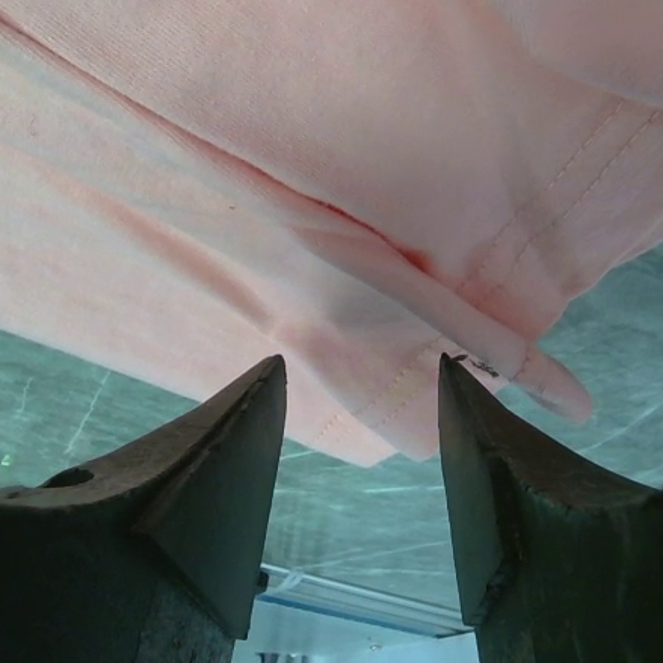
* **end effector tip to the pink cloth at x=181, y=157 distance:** 7 centimetres.
